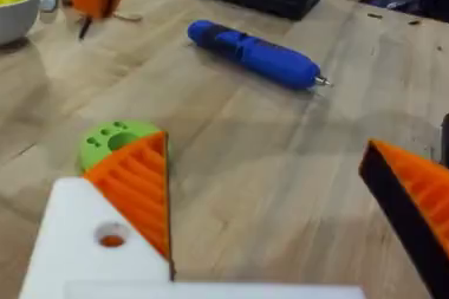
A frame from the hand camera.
Query: open gripper how much for the blue screwdriver at (272, 60)? Tell me briefly.
Result: 4.3 cm, roughly.
Query: The blue screwdriver at (272, 60) — depth? Tell me briefly.
Result: Depth: 56.7 cm.
Query: What's your best estimate of how long the blue screwdriver at (272, 60) is? Tell me briefly.
Result: 21.6 cm.
